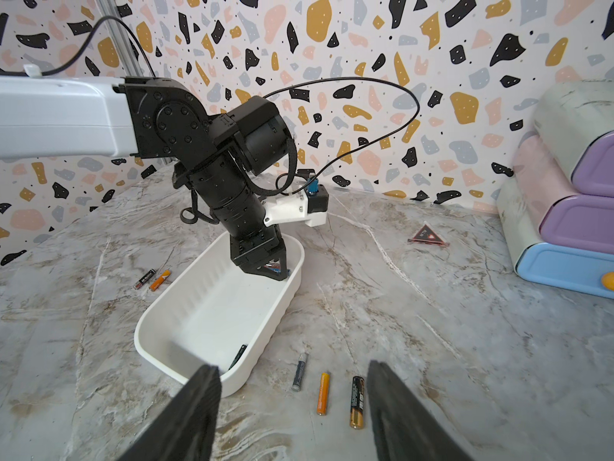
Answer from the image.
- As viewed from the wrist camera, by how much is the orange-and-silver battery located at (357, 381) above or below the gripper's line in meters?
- 0.206 meters down
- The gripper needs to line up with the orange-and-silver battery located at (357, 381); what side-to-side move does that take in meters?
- 0.075 meters to the right
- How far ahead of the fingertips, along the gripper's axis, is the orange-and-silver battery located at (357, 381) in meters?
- 0.141 meters
